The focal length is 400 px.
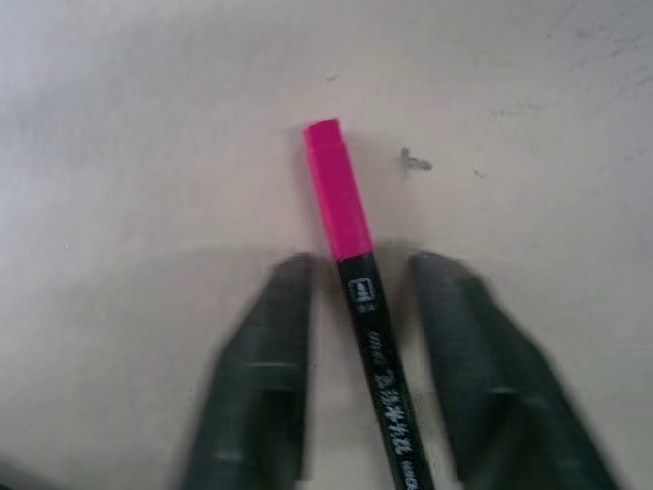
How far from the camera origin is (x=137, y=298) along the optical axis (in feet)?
0.334

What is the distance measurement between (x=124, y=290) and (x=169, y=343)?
18mm

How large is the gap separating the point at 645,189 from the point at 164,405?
132 mm

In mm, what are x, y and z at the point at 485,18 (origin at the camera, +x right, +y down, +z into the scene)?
(38, -54, 94)

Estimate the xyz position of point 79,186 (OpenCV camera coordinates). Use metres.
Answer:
(-0.062, -0.015, 0.099)

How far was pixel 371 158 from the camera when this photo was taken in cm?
9.8

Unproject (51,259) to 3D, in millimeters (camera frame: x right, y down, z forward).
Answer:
(-70, 3, 101)

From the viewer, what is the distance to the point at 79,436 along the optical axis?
0.105m

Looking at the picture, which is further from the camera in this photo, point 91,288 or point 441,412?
point 91,288

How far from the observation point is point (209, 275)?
0.330 feet

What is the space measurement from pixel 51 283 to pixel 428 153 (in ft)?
0.329

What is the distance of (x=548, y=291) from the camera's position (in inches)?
3.86

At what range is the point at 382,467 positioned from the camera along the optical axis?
10.0 centimetres

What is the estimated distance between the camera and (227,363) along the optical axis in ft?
0.229

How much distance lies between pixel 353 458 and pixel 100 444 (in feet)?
0.218

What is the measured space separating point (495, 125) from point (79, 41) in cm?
10.3

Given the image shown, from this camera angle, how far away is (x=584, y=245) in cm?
9.8

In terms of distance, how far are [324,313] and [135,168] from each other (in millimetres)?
59

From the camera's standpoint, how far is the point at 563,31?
3.80 inches
